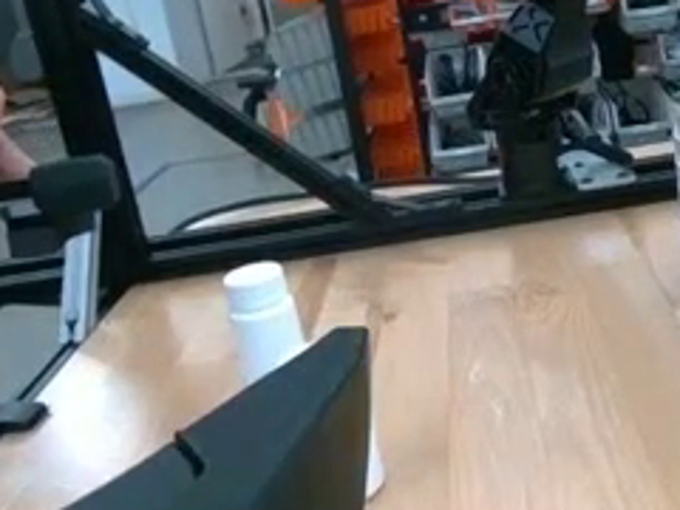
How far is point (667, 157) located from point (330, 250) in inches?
12.15

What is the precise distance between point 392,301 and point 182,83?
0.26 metres

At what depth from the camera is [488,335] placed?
0.58 metres

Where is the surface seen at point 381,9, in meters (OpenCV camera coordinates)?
(0.118, -0.673, 2.477)

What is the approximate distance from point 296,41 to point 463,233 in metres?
2.01

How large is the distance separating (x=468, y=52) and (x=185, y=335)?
1.87m

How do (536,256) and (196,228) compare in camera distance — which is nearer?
(536,256)

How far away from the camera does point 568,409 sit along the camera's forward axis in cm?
47.4

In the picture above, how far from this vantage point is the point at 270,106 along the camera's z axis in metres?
3.06

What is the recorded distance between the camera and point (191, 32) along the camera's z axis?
5187 mm

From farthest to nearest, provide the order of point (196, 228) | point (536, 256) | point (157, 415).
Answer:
point (196, 228) > point (536, 256) > point (157, 415)

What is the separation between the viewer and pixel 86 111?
2.528 feet

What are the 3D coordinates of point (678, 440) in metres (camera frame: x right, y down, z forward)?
(0.162, 0.088, 0.423)

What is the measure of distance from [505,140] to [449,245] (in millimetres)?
102

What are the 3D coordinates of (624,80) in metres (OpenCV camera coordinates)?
(0.684, -0.418, 2.108)

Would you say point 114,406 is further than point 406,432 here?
Yes

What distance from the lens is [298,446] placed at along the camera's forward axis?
7.6 cm

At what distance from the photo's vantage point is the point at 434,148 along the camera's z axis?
2.53 m

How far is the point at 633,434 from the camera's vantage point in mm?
438

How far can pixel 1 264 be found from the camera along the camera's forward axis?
2.939ft

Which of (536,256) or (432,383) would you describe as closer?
(432,383)

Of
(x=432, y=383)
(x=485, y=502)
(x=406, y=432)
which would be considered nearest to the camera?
(x=485, y=502)

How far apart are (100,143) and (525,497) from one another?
1.650ft
